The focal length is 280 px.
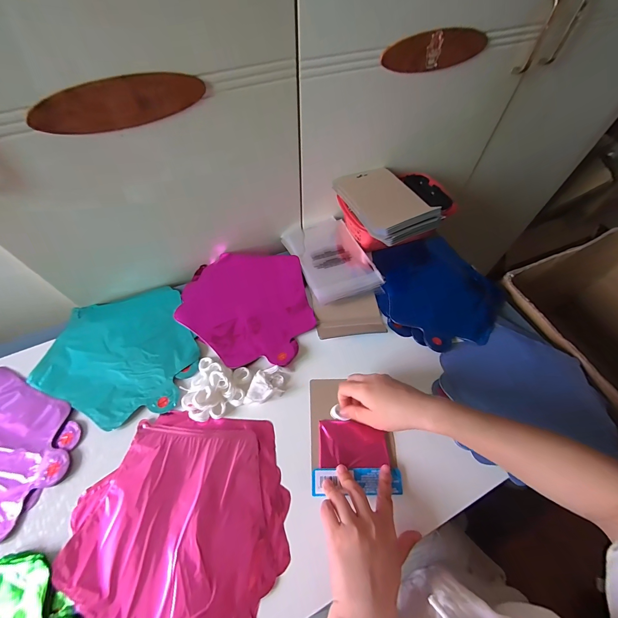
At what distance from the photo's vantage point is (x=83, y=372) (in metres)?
0.445

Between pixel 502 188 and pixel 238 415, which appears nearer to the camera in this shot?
pixel 238 415

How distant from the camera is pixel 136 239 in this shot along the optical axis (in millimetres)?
575

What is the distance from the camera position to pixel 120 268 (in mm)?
566

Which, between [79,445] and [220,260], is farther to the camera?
[220,260]

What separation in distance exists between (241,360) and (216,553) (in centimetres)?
23.5

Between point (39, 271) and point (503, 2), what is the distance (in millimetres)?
897

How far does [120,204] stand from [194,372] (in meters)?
0.361

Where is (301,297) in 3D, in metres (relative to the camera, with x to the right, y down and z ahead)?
(-0.013, -0.020, 0.514)

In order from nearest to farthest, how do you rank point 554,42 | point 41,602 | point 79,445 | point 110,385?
1. point 41,602
2. point 79,445
3. point 110,385
4. point 554,42

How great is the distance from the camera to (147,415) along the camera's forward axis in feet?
1.337

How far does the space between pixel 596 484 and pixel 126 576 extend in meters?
0.504

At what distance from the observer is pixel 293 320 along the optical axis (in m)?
0.489

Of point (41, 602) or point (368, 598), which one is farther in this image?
point (41, 602)

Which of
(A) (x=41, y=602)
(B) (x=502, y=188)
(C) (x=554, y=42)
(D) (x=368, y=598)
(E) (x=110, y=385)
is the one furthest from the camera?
(B) (x=502, y=188)

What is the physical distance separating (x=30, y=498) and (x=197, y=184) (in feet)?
1.831

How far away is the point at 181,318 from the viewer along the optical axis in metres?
0.491

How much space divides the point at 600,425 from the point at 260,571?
50.6cm

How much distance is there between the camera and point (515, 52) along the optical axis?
509 mm

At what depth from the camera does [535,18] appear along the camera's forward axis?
1.539 ft

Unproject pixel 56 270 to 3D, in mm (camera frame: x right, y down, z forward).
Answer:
(-433, -66, 485)

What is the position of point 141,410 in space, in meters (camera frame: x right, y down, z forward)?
(-0.243, 0.148, 0.409)

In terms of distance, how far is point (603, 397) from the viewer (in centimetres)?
46.6
